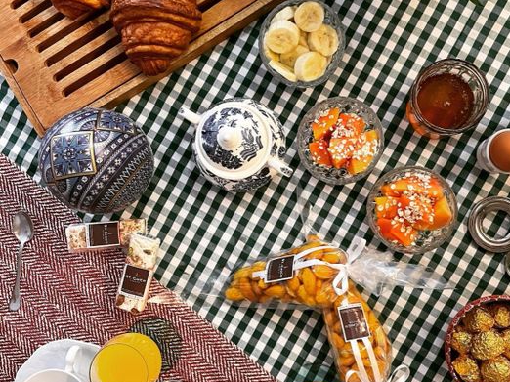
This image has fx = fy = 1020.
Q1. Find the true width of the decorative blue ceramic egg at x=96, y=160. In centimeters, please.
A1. roughly 11.1 cm

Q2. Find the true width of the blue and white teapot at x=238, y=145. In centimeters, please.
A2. roughly 14.0 cm

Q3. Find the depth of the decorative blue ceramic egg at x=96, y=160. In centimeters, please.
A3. roughly 108.1 cm

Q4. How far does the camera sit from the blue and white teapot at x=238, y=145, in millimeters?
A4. roughly 1101 mm

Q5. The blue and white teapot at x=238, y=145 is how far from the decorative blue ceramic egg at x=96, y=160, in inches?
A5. roughly 6.0 in

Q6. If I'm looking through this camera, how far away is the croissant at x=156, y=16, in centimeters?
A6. roughly 113.4 cm

